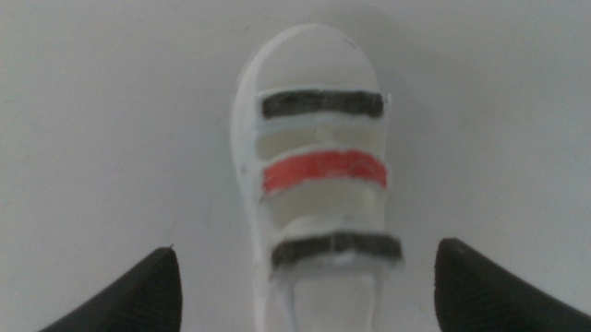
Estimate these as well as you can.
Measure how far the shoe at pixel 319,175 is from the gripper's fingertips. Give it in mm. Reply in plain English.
Around 32 mm to the shoe at pixel 319,175.
